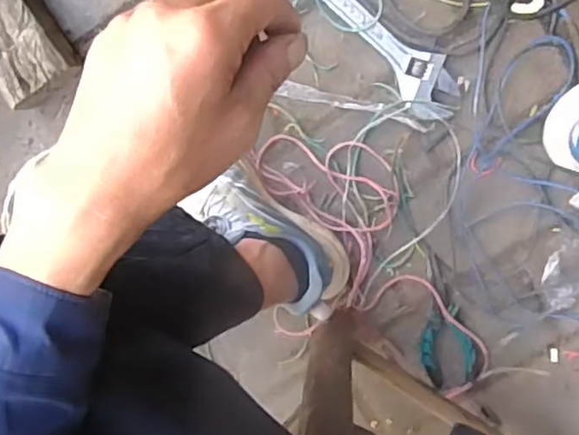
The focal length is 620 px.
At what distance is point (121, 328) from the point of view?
0.412m

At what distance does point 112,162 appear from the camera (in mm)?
258

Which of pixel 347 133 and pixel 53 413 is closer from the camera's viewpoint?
pixel 53 413

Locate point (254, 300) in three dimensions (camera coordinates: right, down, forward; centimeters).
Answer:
(-3.4, 7.9, 59.9)

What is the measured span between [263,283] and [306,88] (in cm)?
25.0

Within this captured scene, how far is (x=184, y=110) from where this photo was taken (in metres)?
0.262

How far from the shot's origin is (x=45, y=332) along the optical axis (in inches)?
10.32

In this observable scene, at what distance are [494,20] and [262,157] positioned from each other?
311 mm

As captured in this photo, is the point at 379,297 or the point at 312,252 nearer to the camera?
the point at 312,252

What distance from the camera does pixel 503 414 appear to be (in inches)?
31.48

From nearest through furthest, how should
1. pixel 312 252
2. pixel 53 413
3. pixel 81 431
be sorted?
1. pixel 53 413
2. pixel 81 431
3. pixel 312 252

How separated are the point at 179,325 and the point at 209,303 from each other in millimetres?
43

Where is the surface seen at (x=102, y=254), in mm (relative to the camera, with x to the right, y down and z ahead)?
(-80, 16, 263)

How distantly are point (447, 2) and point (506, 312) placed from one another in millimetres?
374

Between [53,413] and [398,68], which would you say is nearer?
[53,413]

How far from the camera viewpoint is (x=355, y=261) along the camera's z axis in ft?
2.492

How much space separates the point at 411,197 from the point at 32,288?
0.564 metres

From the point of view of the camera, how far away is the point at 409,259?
770mm

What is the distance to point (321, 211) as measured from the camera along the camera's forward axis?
0.765m

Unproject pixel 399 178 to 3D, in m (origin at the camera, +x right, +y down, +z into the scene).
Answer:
(0.131, -0.047, 0.754)

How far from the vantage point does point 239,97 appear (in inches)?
11.21

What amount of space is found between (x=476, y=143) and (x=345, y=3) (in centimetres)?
22.3

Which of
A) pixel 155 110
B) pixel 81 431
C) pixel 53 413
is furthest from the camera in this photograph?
pixel 81 431
